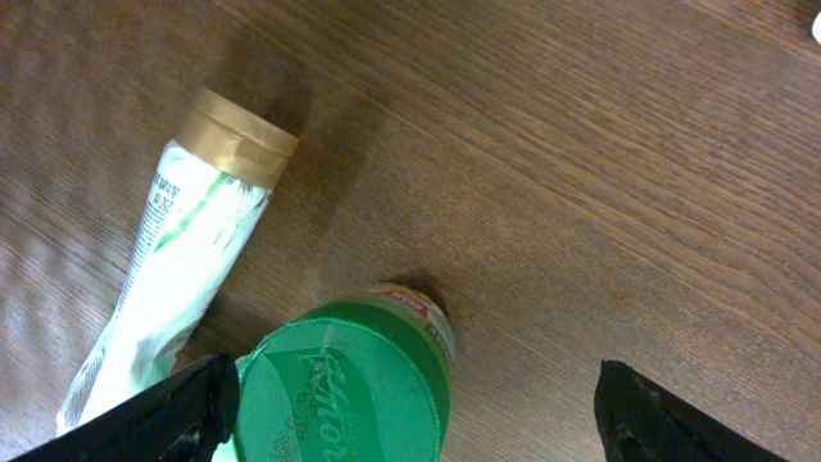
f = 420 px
Right or left: which way to slide the gripper toward the tube at column 226, row 154?
(1) left
(2) right
=> 1
Relative to my gripper, is the green-lidded plastic bottle on the left or the right?
(1) left
(2) right
=> 1
how far in front of the tool tip is the tube at column 226, row 154, along the approach
(1) 2 inches
(2) 4 inches
=> 2
